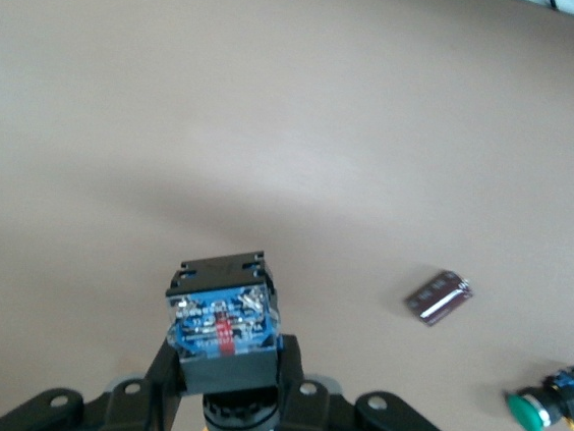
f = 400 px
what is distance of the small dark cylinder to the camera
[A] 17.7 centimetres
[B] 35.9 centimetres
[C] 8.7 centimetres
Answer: [B]
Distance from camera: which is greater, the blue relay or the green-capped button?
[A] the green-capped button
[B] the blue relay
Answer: [A]
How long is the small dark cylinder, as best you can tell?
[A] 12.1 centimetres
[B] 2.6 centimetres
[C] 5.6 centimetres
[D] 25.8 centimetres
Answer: [C]
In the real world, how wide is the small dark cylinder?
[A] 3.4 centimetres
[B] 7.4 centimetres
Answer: [A]
